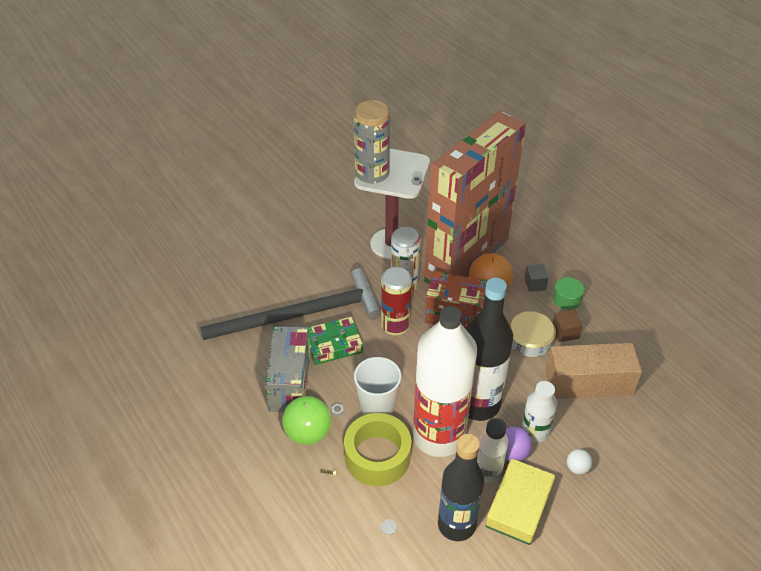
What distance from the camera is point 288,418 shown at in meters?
1.438

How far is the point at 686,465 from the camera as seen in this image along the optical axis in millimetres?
1453

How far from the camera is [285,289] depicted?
170.7 cm

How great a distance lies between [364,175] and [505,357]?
0.434 metres

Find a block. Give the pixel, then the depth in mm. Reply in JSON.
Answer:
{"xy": [567, 326], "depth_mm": 1598}

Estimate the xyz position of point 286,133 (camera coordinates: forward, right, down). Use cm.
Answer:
(202.4, -21.4, -34.5)

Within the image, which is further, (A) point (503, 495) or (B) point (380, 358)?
(B) point (380, 358)

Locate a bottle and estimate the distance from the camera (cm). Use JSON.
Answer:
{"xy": [490, 352], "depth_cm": 137.0}

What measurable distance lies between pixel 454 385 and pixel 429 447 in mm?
179

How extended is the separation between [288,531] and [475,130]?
0.746 meters

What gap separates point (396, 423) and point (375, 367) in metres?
0.102

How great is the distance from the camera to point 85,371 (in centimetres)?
157.6

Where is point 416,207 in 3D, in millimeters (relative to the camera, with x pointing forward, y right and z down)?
(1861, 75, -162)

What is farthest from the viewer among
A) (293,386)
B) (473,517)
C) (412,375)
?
(412,375)

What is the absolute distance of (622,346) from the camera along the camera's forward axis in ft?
5.017

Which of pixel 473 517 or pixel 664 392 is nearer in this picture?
pixel 473 517

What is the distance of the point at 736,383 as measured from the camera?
5.130 feet

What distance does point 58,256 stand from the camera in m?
1.763

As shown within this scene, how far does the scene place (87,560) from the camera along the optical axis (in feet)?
4.397
